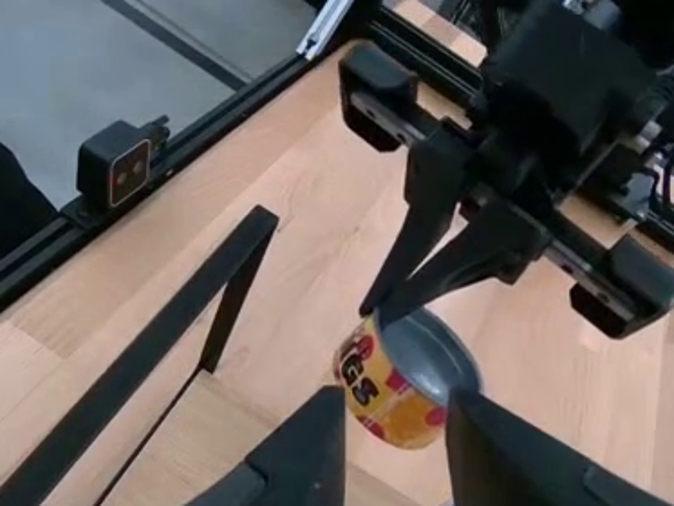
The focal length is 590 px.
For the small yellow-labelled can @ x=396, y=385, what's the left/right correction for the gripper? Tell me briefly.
Maybe 1.5 cm to the right.
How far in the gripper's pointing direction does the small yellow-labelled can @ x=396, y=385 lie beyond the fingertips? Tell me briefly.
14.2 cm more.
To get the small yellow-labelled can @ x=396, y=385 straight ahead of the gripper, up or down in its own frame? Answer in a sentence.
The gripper should go down.
